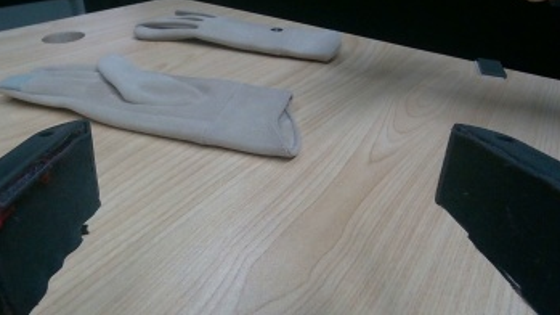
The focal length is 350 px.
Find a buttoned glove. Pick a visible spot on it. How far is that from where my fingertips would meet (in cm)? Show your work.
Where the fingertips would meet: pixel (264, 145), depth ≈ 11.4 cm
Buttoned glove: pixel (247, 39), depth ≈ 38.5 cm
Forward = object depth - fingertip depth = 38.5 - 11.4 = 27.1 cm
Right of the fingertips ≈ 0.5 cm
Down from the fingertips ≈ -9.9 cm
Straight-line distance = √(forward² + right² + down²) = √(27.1² + 0.5² + (-9.9)²) = 28.9 cm
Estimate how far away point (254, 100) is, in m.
0.284
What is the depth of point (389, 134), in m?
0.246
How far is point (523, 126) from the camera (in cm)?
25.4
